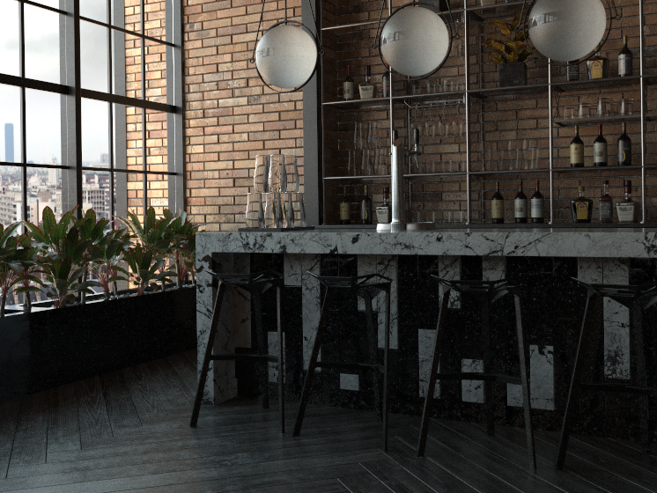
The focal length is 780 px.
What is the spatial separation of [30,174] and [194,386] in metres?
1.83

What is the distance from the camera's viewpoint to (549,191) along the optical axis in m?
5.58

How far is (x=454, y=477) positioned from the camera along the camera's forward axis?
9.74ft

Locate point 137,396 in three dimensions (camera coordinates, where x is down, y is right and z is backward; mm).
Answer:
(823, -1048, -4302)

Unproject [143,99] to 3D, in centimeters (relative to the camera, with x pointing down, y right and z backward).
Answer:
(-116, -146, -608)

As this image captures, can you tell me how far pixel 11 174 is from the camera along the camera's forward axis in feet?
16.2

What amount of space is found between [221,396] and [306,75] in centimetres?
177

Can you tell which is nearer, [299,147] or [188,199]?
[299,147]

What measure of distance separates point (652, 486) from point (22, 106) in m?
4.19

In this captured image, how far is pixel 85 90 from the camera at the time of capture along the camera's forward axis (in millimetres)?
5497

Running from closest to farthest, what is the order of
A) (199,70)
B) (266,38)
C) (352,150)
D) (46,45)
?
(266,38) < (46,45) < (352,150) < (199,70)

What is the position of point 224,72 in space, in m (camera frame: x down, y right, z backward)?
(-1.41, -0.85, -6.26)

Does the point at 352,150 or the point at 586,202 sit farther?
the point at 352,150

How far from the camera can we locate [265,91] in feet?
20.0

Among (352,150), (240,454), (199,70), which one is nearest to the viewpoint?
(240,454)

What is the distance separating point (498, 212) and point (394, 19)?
212 cm

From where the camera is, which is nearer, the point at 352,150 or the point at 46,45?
the point at 46,45

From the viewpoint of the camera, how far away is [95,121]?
5617 mm

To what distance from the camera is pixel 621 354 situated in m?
3.40

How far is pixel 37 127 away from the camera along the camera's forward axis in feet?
16.8

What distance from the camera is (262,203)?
4.27m

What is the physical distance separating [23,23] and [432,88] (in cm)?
284

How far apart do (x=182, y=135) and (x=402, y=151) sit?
297 centimetres
